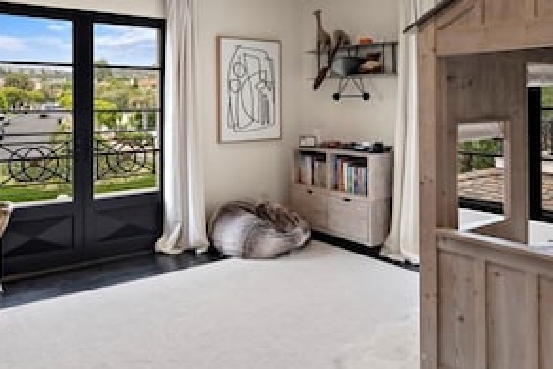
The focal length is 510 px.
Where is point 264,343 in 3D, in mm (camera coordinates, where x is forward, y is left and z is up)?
(3121, 86, -880)

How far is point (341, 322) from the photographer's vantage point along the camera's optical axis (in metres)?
3.41

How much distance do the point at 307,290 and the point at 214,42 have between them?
8.32 ft

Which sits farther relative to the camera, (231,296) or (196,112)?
(196,112)

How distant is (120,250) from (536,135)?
3640 mm

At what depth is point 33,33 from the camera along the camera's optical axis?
393 cm

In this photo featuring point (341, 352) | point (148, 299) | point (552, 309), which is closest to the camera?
point (552, 309)

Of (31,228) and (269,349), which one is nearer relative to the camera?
(269,349)

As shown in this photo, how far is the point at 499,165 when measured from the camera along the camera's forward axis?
14.6 ft

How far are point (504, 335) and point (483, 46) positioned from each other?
104 cm

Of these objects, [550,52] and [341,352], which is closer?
[550,52]

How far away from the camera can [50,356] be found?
9.52 feet

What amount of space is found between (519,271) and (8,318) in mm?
3017

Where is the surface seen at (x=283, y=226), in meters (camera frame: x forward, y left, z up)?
(4.94, -0.04, -0.35)

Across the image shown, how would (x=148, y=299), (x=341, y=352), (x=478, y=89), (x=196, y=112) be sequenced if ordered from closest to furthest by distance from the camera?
1. (x=478, y=89)
2. (x=341, y=352)
3. (x=148, y=299)
4. (x=196, y=112)

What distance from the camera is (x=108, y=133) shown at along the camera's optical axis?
4.49 meters

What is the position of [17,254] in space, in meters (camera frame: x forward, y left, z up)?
(4.12, 2.09, -0.54)

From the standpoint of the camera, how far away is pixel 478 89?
85.9 inches

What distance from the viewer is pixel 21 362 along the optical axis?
284 cm

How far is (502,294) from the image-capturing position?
198cm

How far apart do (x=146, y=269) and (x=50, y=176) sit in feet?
3.72

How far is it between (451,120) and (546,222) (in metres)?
2.49

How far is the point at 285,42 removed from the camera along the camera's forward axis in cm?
548
